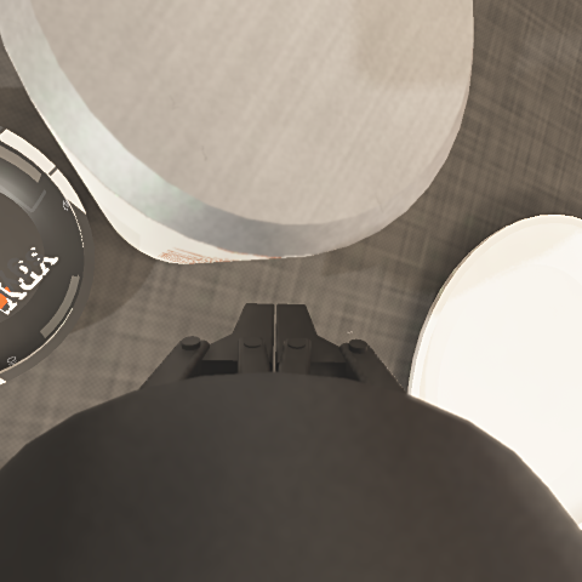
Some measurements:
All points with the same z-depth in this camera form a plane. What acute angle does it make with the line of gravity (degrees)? Approximately 68 degrees.
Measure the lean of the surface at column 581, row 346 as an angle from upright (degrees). Approximately 90 degrees.
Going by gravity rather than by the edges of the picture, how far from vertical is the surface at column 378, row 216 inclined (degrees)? Approximately 45 degrees.
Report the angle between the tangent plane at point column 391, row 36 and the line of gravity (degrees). Approximately 90 degrees.
